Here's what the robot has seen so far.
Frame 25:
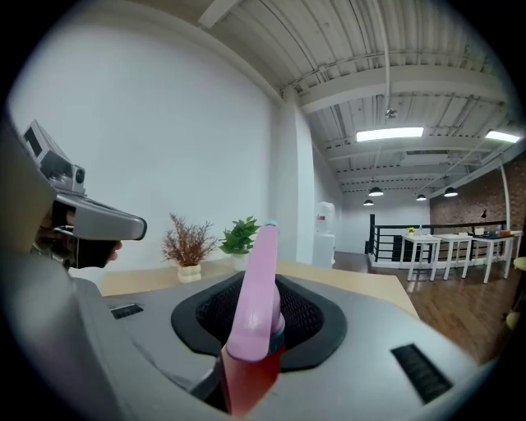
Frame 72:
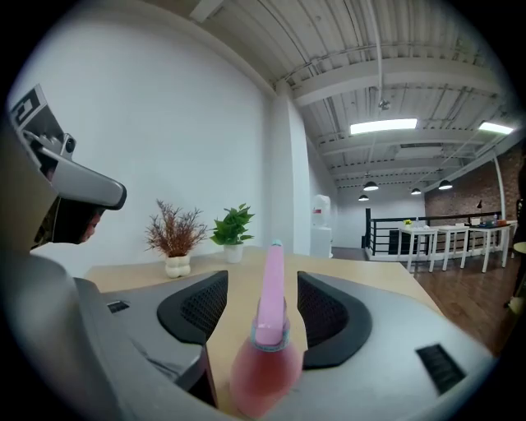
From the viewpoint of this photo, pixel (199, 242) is 73.0 cm away.
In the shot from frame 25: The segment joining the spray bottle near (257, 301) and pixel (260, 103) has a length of 165.1 cm.
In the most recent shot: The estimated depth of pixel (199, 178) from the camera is 72.4 cm.
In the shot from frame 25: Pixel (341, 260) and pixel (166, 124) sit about 384.1 cm from each other.
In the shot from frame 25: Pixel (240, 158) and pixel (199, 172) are 38.1 cm apart.
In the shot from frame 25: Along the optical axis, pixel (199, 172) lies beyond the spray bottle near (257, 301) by 65.7 cm.
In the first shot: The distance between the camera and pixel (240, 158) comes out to 97.5 cm.
